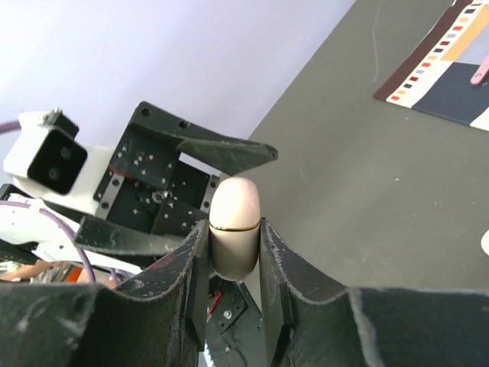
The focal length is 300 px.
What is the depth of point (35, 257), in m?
0.484
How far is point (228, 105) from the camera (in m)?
0.758
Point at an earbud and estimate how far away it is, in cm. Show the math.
Location: (234, 214)
Edge pixels: (234, 177), (234, 280)
Size in pixels = 280 − 177 = 103 px
Real size ≈ 4.6 cm
Distance = focal length × real size / size in pixels = 300 × 4.6 / 103 = 13.4 cm
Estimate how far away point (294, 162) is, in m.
0.591
